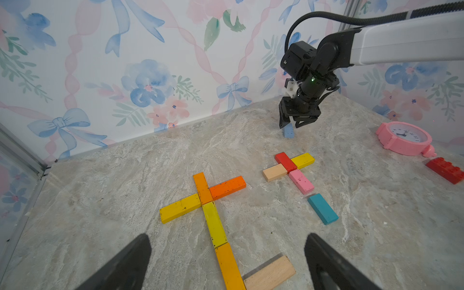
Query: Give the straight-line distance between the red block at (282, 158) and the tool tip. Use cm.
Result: 39.6cm in a straight line.
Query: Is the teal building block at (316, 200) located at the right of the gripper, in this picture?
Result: yes
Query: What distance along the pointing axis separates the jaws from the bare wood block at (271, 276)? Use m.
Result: Looks like 0.091m.
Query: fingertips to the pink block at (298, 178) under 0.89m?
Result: yes
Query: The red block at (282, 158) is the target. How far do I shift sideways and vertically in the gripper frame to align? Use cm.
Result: The sideways and vertical offset from the gripper's axis to the red block at (282, 158) is 15.3cm right and 14.8cm down.
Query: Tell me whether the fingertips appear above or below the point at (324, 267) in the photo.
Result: The fingertips appear above the point at (324, 267) in the photo.
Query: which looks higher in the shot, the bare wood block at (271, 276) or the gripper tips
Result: In the shot, the gripper tips appear higher than the bare wood block at (271, 276).
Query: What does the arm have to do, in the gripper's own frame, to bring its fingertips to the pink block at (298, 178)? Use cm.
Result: Measured from the fingertips in gripper coordinates, the pink block at (298, 178) lies 17.7cm right, 16.4cm down and 27.0cm forward.
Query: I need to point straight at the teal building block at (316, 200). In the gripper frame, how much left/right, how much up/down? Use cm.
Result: It's 20.0cm right and 18.1cm down in the gripper's frame.
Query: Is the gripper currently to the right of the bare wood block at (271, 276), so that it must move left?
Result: no
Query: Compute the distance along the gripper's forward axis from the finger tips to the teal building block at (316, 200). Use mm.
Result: Around 215mm forward.
